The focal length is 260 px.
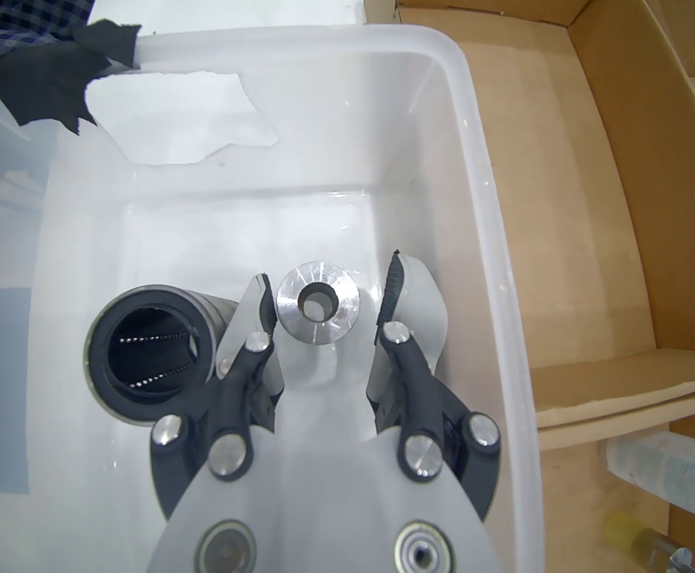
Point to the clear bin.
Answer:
(472, 161)

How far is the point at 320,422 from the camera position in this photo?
0.160 m

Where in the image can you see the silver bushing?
(317, 310)

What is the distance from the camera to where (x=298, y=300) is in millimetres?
117

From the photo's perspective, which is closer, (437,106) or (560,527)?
(437,106)

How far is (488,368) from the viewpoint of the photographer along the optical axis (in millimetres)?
76

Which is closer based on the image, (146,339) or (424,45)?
(424,45)

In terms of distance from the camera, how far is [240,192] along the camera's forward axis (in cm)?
17.5

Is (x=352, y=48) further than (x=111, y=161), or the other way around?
(x=111, y=161)

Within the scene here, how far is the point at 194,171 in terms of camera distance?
0.151 m

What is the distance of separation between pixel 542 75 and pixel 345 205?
0.717 feet

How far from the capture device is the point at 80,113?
0.101 m

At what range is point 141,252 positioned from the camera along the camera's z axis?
170 millimetres

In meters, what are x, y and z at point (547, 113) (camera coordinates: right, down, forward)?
(0.177, -0.137, 0.199)

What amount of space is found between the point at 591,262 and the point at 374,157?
18.2cm

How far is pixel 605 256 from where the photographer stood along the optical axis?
0.181 metres

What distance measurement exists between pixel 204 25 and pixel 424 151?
236 mm

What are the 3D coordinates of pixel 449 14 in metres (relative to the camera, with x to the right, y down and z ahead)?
(0.102, -0.234, 0.210)

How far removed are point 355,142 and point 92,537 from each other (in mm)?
287

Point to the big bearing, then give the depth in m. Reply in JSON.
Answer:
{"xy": [150, 348], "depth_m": 0.118}
